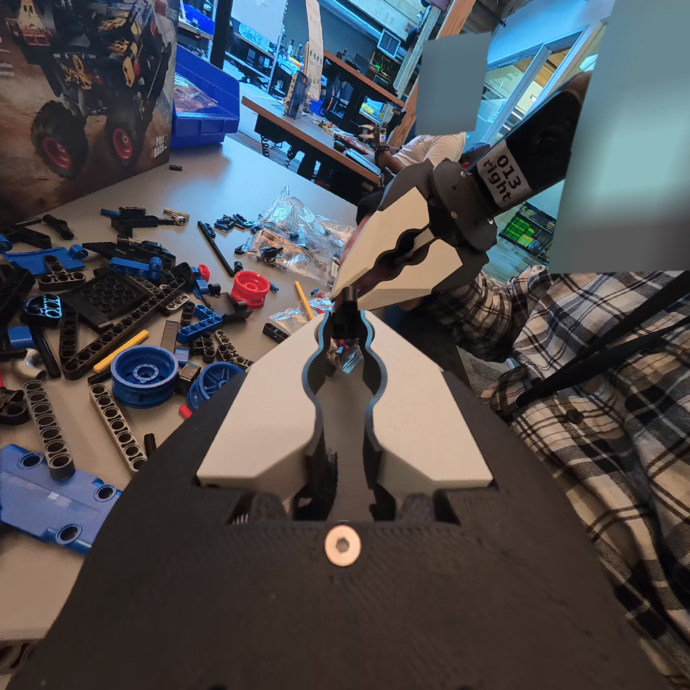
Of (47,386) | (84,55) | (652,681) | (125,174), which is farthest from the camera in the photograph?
(125,174)

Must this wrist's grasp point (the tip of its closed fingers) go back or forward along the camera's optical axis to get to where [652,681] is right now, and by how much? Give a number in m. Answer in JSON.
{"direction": "back", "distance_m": 0.113}

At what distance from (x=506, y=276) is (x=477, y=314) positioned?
426.3 centimetres

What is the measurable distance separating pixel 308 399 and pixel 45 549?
124 mm

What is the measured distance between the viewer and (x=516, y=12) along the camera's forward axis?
16.247ft

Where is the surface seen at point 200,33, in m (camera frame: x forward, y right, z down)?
(2.588, -1.293, -2.781)

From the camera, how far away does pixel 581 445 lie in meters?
0.21

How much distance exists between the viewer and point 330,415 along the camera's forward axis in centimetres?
21.6

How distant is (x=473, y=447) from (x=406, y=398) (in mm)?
21

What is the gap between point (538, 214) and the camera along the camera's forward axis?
15.099 feet

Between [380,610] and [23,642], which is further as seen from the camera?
[23,642]

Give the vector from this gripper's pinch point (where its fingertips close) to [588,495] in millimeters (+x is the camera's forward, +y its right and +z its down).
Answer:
(48, 168, 119)

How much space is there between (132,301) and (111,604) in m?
0.20

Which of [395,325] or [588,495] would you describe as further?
[395,325]

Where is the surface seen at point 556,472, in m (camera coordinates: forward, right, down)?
(0.216, 0.158, 0.095)

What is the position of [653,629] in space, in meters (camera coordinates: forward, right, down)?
(0.165, 0.176, 0.162)

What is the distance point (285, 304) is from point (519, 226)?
5.83 m

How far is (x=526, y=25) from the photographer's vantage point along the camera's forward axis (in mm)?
4416

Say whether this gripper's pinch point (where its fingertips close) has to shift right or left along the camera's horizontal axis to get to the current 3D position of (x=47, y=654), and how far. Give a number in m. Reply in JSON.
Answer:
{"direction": "left", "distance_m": 0.043}

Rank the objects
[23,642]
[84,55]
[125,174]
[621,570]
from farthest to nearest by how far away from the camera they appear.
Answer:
[125,174]
[84,55]
[621,570]
[23,642]

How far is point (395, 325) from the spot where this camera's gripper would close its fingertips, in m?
0.18

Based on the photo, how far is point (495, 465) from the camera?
6.6 cm

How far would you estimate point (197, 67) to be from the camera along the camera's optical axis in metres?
0.50

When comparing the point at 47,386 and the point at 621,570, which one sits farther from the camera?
the point at 621,570

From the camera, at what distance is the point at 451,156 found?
66.48 inches

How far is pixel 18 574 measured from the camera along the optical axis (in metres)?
0.10

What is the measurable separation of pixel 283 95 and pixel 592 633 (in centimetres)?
618.0
